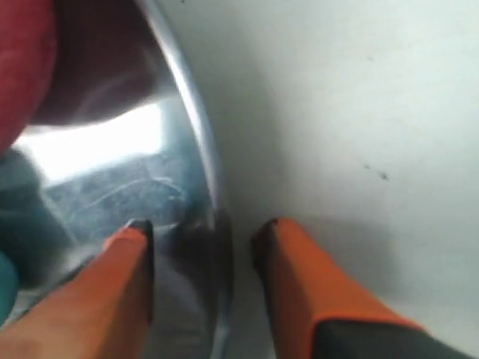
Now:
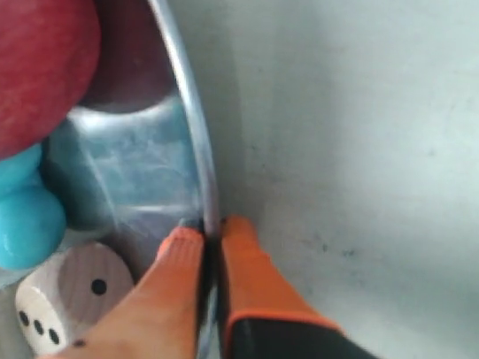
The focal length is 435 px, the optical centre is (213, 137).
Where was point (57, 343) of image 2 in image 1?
out of view
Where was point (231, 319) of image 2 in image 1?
on the gripper
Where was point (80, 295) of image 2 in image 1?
out of view
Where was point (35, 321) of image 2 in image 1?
out of view
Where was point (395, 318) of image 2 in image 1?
out of view
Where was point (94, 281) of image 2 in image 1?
out of view
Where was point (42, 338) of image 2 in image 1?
out of view
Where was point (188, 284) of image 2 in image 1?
on the gripper
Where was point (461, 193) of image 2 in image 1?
out of view
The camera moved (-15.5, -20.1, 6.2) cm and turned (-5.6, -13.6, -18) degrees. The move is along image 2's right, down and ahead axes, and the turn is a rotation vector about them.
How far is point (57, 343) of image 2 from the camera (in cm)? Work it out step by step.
Match in image 1: out of view, so can't triangulate
Depth by eye ≈ 13.5 cm
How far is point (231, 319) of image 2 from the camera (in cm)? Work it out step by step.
Match in image 1: it moves with the camera, so can't triangulate
Depth by eye ≈ 7.2 cm
